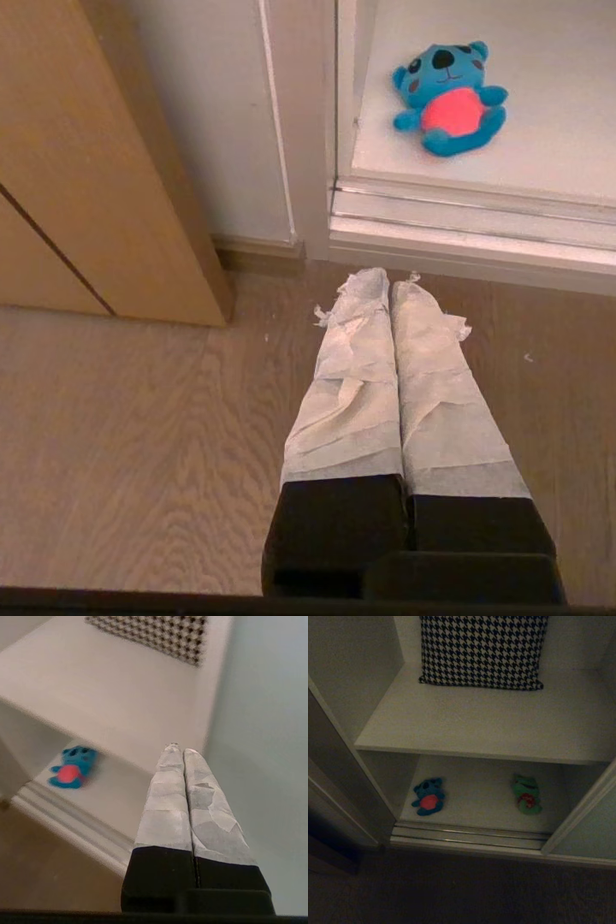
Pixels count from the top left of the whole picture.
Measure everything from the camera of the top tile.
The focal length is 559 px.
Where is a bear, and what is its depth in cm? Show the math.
Pixel: (450, 99)
Edges: (445, 45), (454, 153)
Size in the image = √((454 - 445)² + (153 - 45)²) = 108 px
True size ≈ 15.4 cm
Depth = focal length · true size / size in the image = 559 · 15.4 / 108 = 79.7 cm
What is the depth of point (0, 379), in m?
0.74
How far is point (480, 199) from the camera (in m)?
0.77
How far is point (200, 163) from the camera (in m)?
0.62
